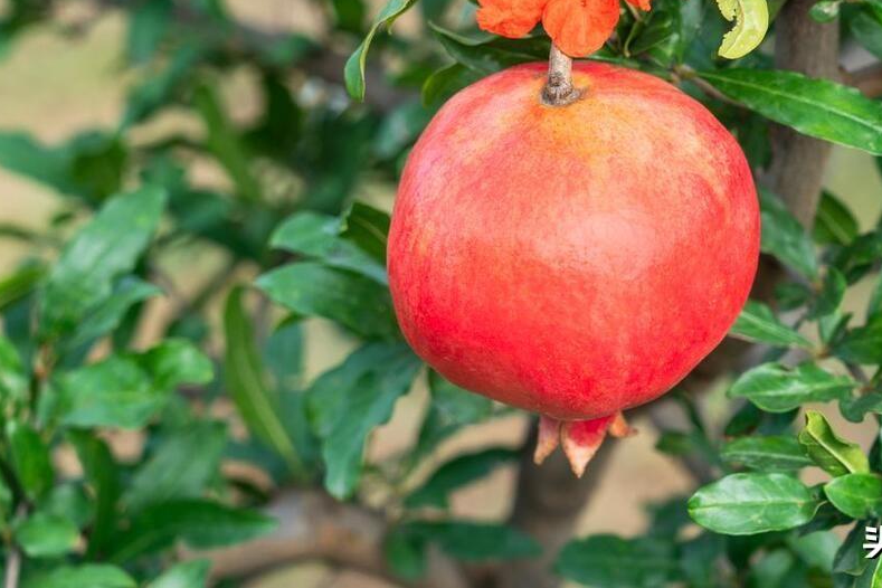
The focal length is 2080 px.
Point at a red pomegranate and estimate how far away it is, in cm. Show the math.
Position in the image: (574, 244)
Endpoints: (433, 364), (718, 123)
Apparent size = √((718 - 433)² + (364 - 123)²) = 373 px
True size ≈ 8.9 cm
Depth = focal length · true size / apparent size = 2080 · 8.9 / 373 = 49.6 cm
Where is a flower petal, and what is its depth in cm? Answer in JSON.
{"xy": [581, 11], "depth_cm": 49.6}
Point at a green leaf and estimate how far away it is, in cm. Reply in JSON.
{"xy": [831, 112], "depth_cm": 54.8}
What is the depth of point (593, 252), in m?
0.484
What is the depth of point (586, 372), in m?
0.495
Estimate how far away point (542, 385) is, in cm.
49.8
